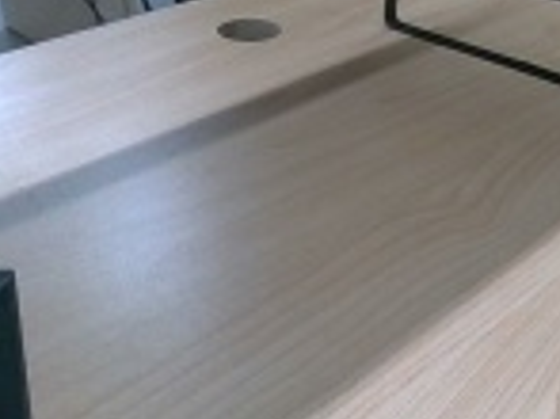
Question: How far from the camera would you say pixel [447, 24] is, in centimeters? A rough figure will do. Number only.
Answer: 90

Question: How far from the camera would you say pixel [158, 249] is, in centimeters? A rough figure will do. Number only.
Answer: 51

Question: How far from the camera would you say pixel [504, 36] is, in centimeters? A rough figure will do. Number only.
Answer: 86

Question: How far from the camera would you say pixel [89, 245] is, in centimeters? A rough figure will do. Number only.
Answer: 51

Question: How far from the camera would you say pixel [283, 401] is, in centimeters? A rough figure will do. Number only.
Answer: 39

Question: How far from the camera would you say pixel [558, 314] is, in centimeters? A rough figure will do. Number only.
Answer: 45

